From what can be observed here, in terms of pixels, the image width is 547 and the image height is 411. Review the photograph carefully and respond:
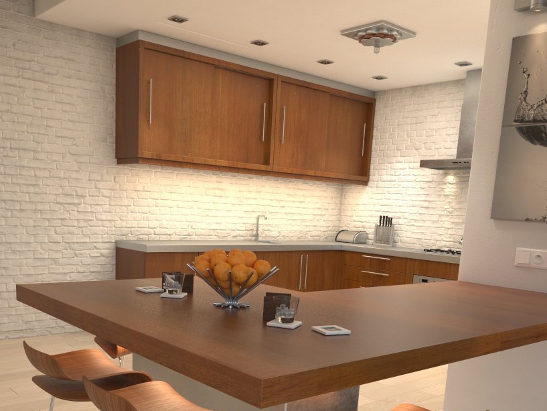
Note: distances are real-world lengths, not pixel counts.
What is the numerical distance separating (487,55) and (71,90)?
3.65m

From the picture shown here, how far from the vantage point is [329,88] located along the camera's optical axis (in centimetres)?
721

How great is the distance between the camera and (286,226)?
24.5 ft

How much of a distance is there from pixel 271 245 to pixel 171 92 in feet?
6.15

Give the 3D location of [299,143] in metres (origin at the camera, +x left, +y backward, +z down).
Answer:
(-0.30, -6.97, -0.69)

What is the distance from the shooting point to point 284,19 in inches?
202

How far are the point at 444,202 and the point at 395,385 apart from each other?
10.1 ft

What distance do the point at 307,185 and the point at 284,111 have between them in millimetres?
1243

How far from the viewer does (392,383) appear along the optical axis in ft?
14.6

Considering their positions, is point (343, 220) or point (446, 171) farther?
point (343, 220)

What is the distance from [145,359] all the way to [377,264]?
15.4 feet

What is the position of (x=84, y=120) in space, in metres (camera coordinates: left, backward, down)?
(1.77, -5.69, -0.78)

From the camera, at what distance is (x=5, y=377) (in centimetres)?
404

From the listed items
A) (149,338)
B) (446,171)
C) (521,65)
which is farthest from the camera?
(446,171)

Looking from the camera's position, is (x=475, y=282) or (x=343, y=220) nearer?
(x=475, y=282)

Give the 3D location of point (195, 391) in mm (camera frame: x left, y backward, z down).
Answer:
(307, -2195, 719)

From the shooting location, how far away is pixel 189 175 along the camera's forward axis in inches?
255

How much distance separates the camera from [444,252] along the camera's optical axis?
245 inches

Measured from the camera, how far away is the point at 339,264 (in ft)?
23.8

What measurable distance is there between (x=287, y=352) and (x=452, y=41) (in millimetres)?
4596

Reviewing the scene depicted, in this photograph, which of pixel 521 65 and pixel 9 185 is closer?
pixel 521 65

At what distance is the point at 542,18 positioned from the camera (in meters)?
3.47

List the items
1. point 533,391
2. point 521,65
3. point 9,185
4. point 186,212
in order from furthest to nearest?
point 186,212
point 9,185
point 521,65
point 533,391
